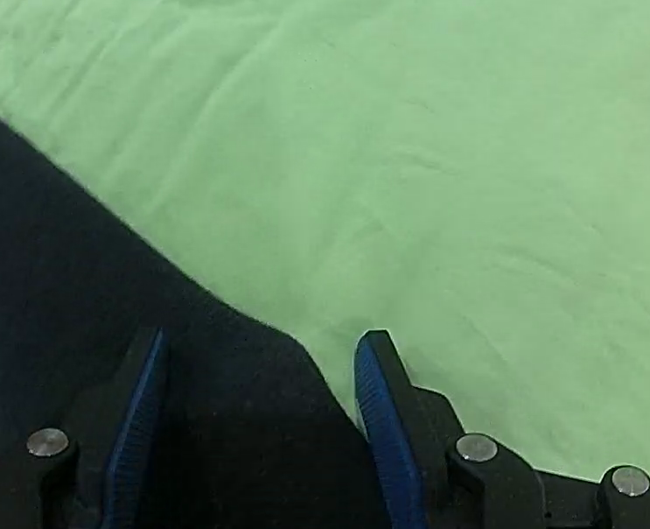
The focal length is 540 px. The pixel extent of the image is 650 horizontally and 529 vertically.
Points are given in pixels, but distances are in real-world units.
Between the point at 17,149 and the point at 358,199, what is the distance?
4.33 inches

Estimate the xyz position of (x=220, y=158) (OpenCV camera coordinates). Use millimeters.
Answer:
(-28, -28, 141)

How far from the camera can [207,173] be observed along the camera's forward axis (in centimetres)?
14.1

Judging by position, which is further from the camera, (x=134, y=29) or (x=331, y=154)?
(x=134, y=29)

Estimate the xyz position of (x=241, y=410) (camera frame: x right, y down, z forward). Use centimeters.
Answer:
(-1.7, 3.1, 11.1)

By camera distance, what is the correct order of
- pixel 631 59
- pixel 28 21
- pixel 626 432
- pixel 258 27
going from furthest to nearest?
pixel 28 21
pixel 258 27
pixel 631 59
pixel 626 432

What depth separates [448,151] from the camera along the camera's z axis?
0.126 m

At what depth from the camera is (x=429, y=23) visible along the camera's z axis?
0.139m

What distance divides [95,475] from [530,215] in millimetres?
102

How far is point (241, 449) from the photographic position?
107 mm

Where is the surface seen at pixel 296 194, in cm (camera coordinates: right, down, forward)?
(-0.7, -1.7, 13.3)

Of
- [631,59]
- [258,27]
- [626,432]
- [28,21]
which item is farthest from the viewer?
[28,21]

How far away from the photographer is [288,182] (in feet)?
0.440

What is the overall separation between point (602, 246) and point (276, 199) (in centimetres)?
8.0

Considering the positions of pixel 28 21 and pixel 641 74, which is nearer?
pixel 641 74

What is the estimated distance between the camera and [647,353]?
101mm

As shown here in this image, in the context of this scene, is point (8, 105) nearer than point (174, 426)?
No

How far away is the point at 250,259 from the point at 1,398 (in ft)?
0.246

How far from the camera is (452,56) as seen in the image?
0.439ft

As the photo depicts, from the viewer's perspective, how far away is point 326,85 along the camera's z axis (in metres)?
0.140

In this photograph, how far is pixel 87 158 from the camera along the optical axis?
6.08 inches

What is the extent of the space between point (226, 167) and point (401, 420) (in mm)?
83

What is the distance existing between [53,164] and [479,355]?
0.129 metres
